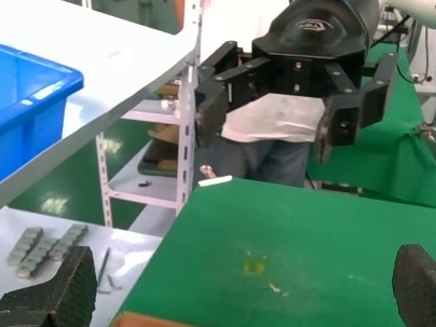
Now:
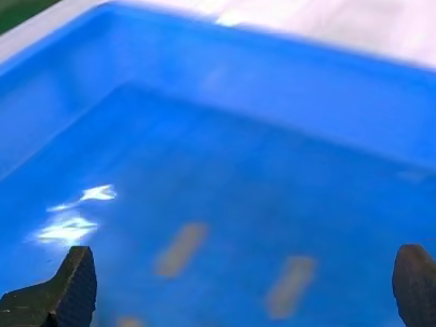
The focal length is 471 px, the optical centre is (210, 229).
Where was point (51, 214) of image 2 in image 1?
out of view
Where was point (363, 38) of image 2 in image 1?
hidden
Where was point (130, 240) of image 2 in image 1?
out of view
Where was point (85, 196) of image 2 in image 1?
out of view
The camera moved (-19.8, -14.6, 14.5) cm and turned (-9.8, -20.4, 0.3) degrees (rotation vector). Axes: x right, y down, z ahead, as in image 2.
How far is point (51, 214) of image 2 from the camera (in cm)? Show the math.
Same point in image 1: out of view, so can't triangulate
Estimated depth ≈ 33.2 cm
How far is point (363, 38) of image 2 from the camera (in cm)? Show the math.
Same point in image 1: hidden, so can't triangulate
Estimated depth ≈ 48.7 cm
